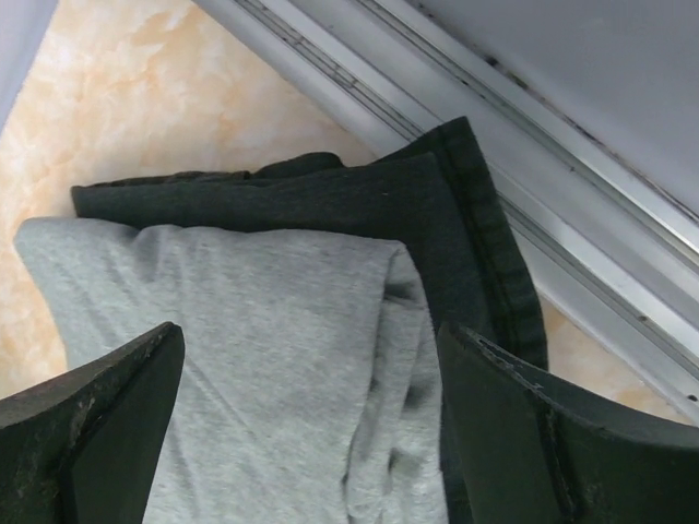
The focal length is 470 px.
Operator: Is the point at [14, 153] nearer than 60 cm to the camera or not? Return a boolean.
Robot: True
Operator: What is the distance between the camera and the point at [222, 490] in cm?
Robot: It's roughly 23.9 cm from the lens.
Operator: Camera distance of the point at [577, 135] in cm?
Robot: That's 25.9 cm.
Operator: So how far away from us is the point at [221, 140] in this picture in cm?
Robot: I'd estimate 26.2 cm.
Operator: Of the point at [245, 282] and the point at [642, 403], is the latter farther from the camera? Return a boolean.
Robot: True
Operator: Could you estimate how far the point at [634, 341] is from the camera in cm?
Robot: The point at [634, 341] sits about 24.4 cm away.
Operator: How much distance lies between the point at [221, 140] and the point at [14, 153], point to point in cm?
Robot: Roughly 15.9 cm.
